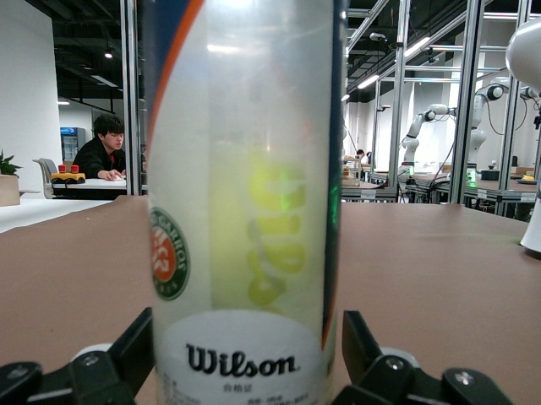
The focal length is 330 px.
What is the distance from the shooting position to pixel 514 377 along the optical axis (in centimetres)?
23.2

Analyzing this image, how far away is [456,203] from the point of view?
117.3 centimetres

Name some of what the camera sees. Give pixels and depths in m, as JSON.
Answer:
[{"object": "can", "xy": [245, 211], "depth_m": 0.095}]

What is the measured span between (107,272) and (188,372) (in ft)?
1.212

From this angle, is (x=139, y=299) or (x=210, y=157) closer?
(x=210, y=157)

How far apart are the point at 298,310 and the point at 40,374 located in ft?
0.274

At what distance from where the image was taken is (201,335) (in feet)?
0.337

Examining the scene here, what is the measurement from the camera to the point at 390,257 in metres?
0.517

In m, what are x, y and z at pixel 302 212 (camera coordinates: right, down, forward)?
(0.009, 0.002, 0.099)

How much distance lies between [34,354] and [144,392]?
0.106 meters

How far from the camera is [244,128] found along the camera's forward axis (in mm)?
91

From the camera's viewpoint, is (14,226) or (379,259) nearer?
(379,259)

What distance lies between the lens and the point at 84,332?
27.9cm

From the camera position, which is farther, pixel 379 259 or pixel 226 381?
pixel 379 259

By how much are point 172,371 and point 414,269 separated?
16.73 inches

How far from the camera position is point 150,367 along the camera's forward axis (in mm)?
139

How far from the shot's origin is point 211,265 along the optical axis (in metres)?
0.099

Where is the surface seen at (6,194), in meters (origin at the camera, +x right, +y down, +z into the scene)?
(-0.822, -0.036, 1.001)
